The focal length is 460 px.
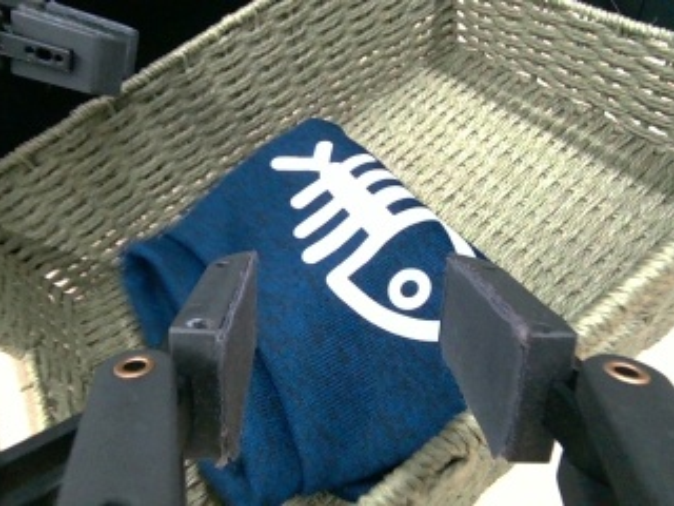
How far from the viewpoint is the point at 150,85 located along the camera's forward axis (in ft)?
0.875

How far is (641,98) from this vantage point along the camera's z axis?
0.293m

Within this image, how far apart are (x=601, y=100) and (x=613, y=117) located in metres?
0.014

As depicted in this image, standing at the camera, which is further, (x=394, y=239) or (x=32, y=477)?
(x=394, y=239)

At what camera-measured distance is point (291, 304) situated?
0.234 m

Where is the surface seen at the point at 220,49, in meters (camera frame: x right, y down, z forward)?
(-0.073, -0.127, 0.280)

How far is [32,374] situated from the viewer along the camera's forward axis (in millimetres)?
219

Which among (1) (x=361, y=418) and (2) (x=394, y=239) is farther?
(2) (x=394, y=239)

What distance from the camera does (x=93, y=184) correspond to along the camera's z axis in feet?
0.925

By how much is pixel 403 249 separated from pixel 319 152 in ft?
0.301

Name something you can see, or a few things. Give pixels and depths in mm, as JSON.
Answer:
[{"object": "garment", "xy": [331, 317], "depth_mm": 225}]

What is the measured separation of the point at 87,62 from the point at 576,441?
8.04 inches

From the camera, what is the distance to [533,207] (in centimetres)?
29.6

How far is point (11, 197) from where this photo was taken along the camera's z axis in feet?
0.834

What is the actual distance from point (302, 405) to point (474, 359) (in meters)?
0.134

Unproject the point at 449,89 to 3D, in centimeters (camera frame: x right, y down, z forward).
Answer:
(8.9, -13.0, 37.2)

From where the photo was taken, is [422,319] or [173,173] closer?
[422,319]

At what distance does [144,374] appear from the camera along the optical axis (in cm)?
6.4
